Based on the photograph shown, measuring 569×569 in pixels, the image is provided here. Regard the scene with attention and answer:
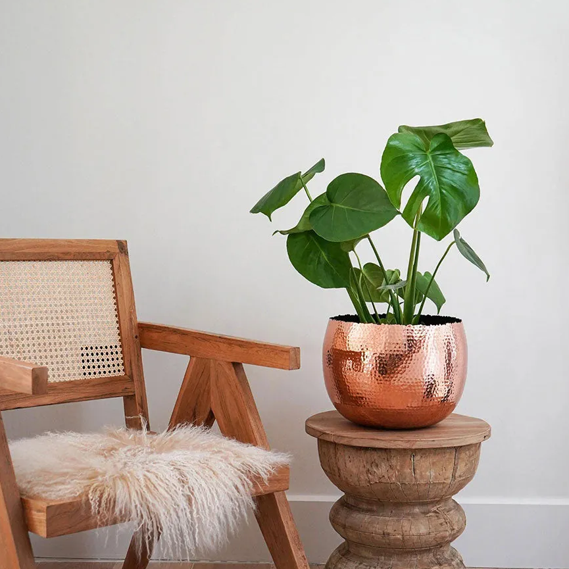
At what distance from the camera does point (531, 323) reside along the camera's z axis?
195 cm

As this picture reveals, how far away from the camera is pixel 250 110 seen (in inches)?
78.2

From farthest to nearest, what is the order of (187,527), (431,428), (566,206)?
1. (566,206)
2. (431,428)
3. (187,527)

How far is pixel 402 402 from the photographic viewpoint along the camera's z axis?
1.46 meters

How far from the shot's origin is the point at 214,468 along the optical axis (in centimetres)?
126

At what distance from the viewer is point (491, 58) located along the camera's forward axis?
1.95 metres

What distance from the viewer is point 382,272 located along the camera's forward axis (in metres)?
1.61

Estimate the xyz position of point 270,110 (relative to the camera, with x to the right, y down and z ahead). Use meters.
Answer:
(-0.04, -0.47, 1.98)

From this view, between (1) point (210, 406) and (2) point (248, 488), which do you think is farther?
(1) point (210, 406)

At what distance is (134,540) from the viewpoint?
1.71 metres

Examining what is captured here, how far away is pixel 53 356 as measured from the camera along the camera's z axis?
160 cm

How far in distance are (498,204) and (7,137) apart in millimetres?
1335

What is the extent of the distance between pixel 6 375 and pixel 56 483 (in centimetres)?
20

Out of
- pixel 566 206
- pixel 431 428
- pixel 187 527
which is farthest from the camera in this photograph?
pixel 566 206

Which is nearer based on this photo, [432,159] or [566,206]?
[432,159]

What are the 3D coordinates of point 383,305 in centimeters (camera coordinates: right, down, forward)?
(27, 6, 201)

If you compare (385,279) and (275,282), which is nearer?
(385,279)

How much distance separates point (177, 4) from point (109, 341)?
933 mm

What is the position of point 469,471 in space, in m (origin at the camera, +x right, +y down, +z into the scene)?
(0.38, 0.38, 1.49)

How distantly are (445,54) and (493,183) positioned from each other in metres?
0.37

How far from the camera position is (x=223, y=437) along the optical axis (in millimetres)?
1480

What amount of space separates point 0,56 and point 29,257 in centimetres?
70

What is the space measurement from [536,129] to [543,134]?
0.02 m
